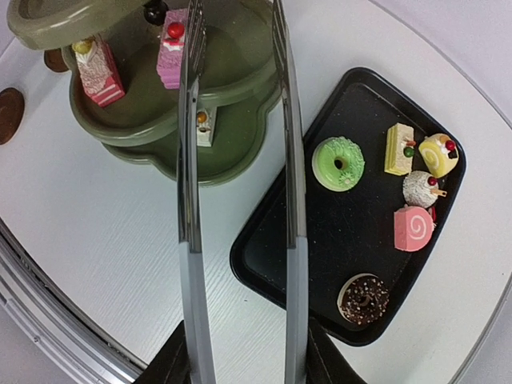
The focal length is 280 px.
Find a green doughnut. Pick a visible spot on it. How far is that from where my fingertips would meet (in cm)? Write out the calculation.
Where the fingertips would meet: pixel (248, 332), depth ≈ 9.3 cm
Green doughnut: pixel (338, 160), depth ≈ 34.6 cm
Forward = object depth - fingertip depth = 34.6 - 9.3 = 25.3 cm
Right of the fingertips ≈ 11.6 cm
Down from the fingertips ≈ -9.4 cm
Distance = sqrt(forward^2 + right^2 + down^2) = sqrt(25.3^2 + 11.6^2 + (-9.4)^2) = 29.4 cm
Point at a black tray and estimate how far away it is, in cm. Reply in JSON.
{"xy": [350, 232], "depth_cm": 34.8}
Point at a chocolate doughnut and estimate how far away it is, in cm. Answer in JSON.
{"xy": [363, 298], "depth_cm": 31.0}
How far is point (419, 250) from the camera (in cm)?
33.7
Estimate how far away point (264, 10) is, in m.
0.226
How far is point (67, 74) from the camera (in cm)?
36.5
